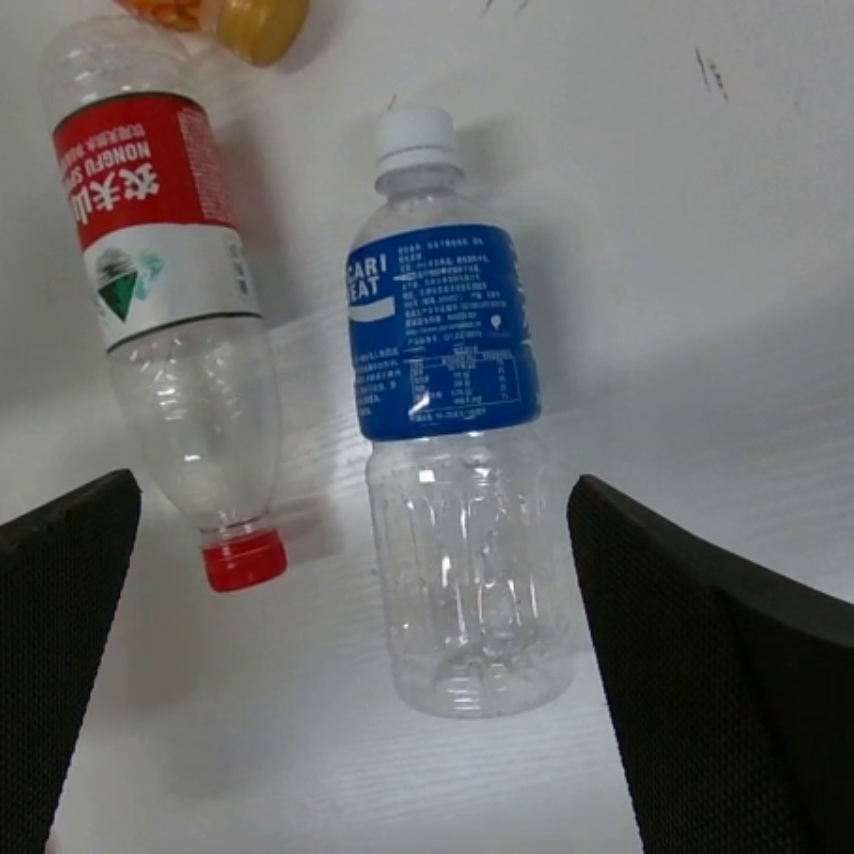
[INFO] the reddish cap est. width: 2 cm
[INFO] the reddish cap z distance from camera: 28 cm
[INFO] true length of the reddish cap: 3 cm
